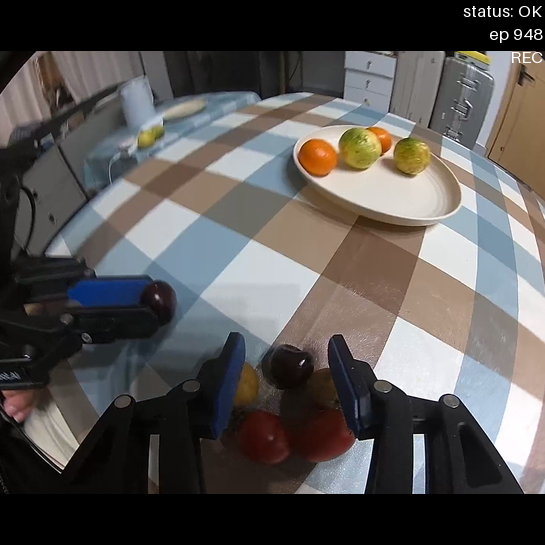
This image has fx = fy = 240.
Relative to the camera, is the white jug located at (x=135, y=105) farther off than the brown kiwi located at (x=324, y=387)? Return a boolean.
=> true
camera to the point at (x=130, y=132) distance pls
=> Roughly 73.1 cm from the viewpoint.
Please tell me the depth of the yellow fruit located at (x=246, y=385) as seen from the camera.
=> Close to 11.6 cm.
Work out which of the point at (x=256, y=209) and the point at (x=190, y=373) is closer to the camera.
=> The point at (x=190, y=373), I think.
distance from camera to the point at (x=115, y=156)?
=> Looks like 56.0 cm.
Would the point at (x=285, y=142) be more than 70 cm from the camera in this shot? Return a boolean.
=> false
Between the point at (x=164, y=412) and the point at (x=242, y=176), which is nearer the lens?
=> Going with the point at (x=164, y=412).
